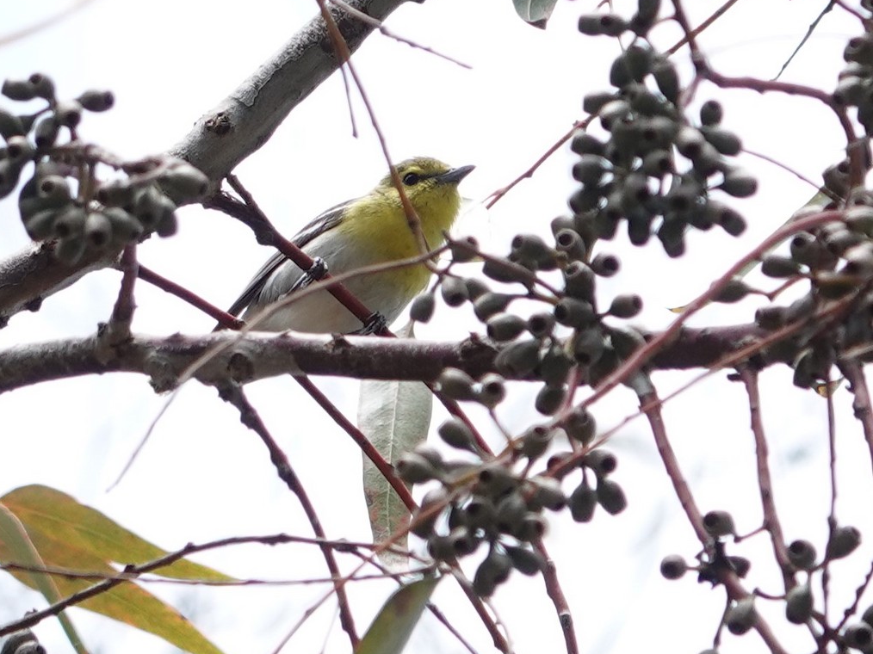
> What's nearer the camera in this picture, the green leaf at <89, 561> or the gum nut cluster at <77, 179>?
gum nut cluster
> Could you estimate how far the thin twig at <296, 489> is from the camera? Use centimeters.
76
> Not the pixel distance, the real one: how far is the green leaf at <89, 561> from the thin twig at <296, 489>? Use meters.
0.16
